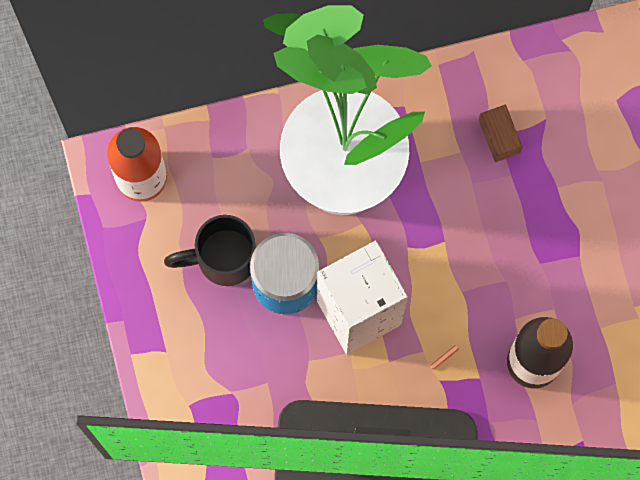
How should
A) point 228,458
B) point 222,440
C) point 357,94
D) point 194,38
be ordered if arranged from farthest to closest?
point 194,38
point 357,94
point 228,458
point 222,440

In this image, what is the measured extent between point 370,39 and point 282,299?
24.25 inches

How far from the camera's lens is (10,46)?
3.836m

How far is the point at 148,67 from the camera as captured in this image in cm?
318.5

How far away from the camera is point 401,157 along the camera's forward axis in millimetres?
2819

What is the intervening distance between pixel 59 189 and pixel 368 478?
107.3cm

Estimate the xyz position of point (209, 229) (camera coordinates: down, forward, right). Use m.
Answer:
(-0.012, 2.887, -0.122)

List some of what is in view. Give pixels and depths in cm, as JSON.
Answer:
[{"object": "can", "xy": [284, 273], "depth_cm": 281.2}, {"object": "bottle", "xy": [539, 352], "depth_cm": 273.1}]

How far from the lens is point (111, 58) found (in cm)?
310.0

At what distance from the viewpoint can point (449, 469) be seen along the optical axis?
2.628m

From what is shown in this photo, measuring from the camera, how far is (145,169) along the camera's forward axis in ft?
9.194

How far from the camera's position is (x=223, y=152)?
294.8 cm

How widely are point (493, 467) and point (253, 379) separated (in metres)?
0.413

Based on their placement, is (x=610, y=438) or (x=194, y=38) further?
(x=194, y=38)

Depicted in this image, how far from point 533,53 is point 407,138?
231 mm

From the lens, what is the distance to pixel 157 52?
123.09 inches

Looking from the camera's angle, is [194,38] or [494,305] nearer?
[494,305]

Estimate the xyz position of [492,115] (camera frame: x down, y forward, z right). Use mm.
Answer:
(-139, 2920, 192)
